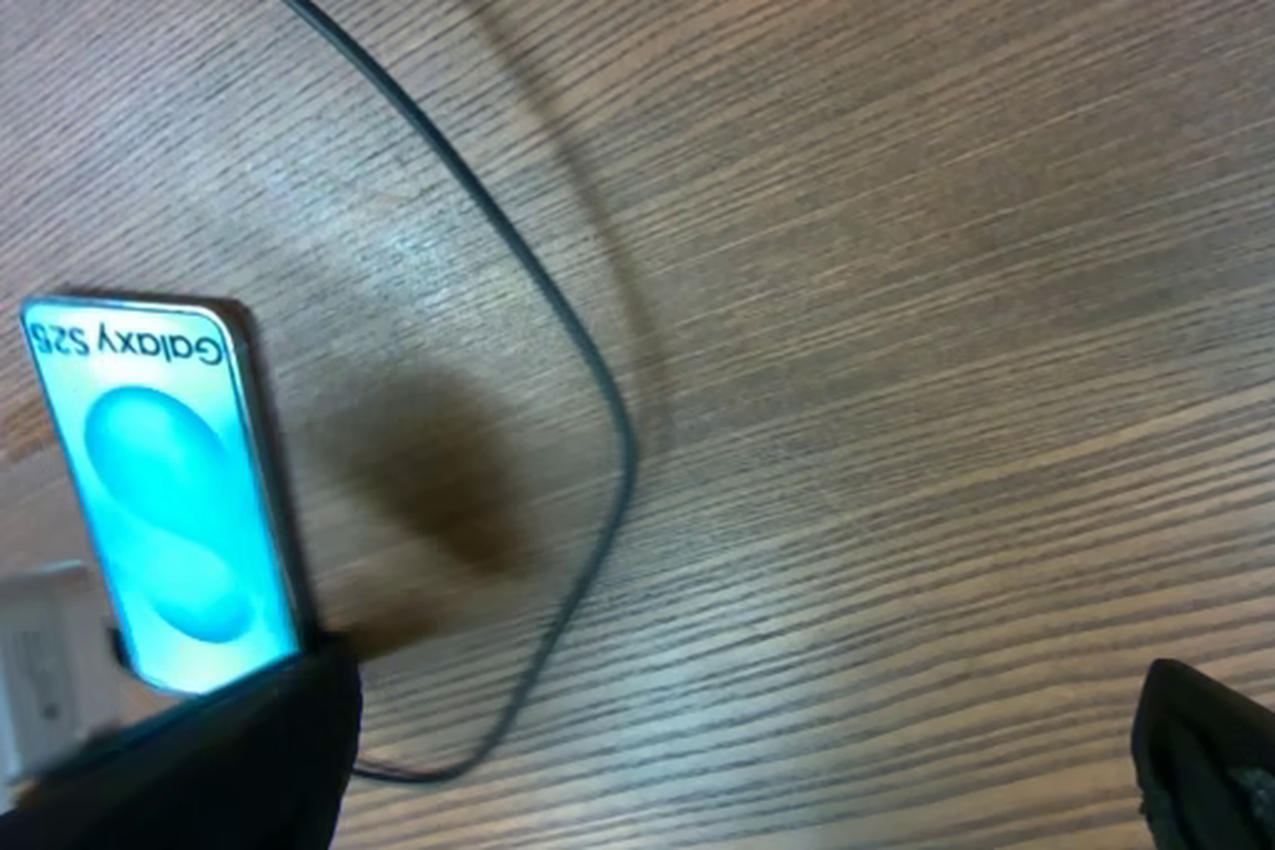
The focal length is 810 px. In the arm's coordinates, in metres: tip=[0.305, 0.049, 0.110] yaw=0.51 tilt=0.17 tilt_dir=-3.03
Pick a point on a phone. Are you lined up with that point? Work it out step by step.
Phone: pixel (145, 361)
Spot straight below the gripper: (825, 372)
Error right in the picture ~ -0.203 m
Error up in the picture ~ -0.008 m
Picture right, in the arm's axes = (cos(yaw), sin(yaw)) = (cos(0.51), sin(0.51)) = (0.873, 0.488)
Picture up, in the arm's axes = (-sin(yaw), cos(yaw)) = (-0.488, 0.873)
Move = error right * picture right + error up * picture up = -0.203 * (0.873, 0.488) + (-0.008) * (-0.488, 0.873) = (-0.173, -0.106) m
Goal = tip + move = (0.305, 0.049) + (-0.173, -0.106) = (0.132, -0.057) m
Length of the move = sqrt((-0.173)**2 + (-0.106)**2) = 0.203 m
Lined up (within 0.02 m)? 0.203 >= 0.02, so no
